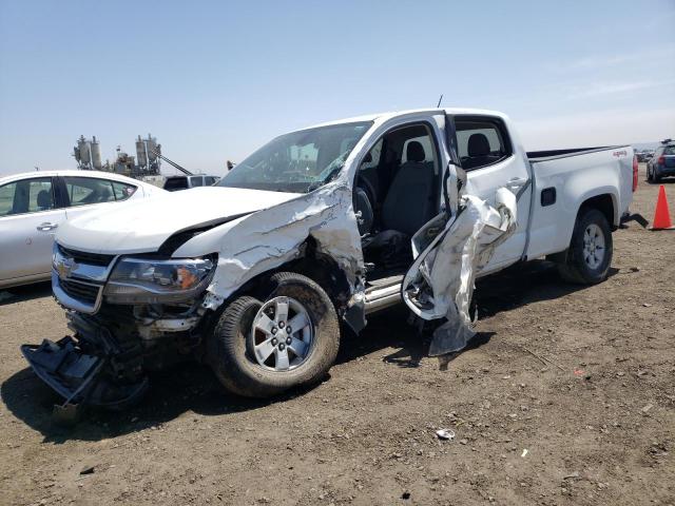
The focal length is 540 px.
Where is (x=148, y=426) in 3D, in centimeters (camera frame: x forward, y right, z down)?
(345, -121, 111)

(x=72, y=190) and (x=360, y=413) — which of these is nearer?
(x=360, y=413)

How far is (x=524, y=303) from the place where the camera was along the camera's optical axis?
5.73 meters

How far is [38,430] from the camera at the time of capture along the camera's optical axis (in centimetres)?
346

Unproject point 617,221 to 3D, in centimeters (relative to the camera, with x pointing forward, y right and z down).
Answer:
(639, 333, -37)

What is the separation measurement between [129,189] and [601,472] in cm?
694

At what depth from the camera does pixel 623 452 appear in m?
2.85

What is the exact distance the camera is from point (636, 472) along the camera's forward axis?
8.78ft

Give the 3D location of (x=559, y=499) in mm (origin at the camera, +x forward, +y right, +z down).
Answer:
(2514, 1038, 1152)

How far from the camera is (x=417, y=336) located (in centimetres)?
484

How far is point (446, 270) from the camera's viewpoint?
14.6 feet

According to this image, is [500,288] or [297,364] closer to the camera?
[297,364]

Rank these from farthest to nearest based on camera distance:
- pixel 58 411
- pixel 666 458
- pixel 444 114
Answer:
pixel 444 114, pixel 58 411, pixel 666 458

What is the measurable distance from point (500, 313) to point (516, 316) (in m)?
0.19

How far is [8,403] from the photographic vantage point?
3.87m

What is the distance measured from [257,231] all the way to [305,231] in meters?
0.37

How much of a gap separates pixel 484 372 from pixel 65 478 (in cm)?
281

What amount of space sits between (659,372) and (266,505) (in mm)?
2882

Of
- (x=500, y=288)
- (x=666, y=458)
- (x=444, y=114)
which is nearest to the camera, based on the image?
(x=666, y=458)

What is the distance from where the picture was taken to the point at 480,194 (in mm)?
4891

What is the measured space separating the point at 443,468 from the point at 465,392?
938 millimetres

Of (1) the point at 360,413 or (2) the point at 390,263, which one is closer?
(1) the point at 360,413

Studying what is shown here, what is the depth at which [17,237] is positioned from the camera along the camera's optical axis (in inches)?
263
